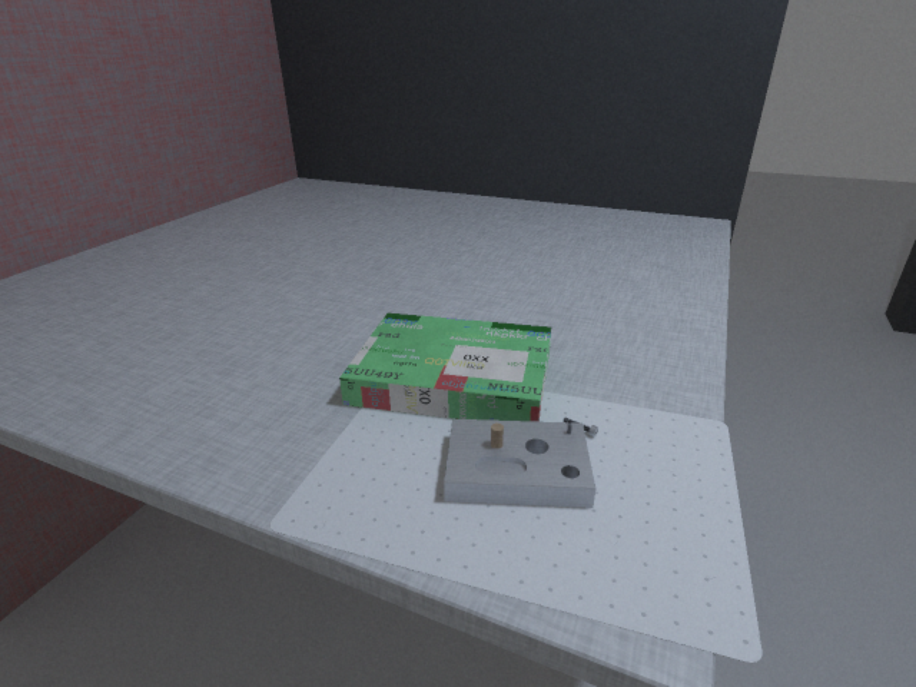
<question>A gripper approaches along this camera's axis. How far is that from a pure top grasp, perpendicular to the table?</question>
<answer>about 60 deg</answer>
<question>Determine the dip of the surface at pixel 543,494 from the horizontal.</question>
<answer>about 89 deg</answer>
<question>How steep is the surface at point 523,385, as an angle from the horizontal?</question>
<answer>about 0 deg</answer>
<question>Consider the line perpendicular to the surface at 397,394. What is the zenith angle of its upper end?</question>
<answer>about 90 deg</answer>
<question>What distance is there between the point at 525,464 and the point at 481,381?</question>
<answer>about 5 in</answer>
